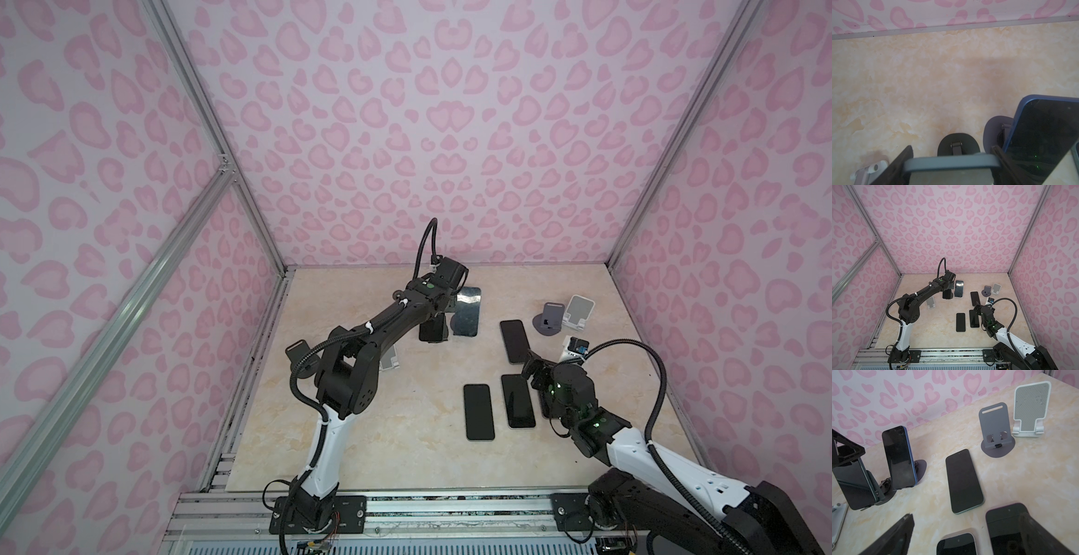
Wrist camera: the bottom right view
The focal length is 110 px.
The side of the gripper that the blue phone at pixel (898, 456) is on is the left.
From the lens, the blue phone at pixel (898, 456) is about 282 millimetres away.
